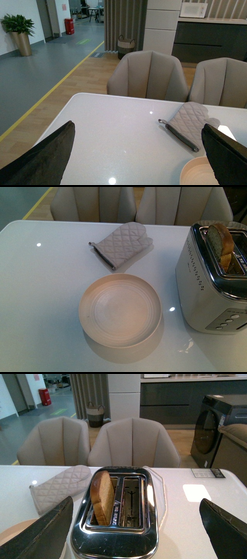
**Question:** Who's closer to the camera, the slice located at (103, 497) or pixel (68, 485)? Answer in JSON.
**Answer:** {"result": "slice located at (103, 497)"}

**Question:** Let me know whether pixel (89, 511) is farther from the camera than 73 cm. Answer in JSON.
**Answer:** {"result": false}

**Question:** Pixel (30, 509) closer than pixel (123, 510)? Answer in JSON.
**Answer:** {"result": false}

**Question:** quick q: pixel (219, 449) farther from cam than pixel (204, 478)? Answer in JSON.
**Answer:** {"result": true}

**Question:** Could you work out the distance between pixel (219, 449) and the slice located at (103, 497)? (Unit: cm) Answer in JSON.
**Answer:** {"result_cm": 170.1}

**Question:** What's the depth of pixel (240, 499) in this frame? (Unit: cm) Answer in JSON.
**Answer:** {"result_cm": 57.6}

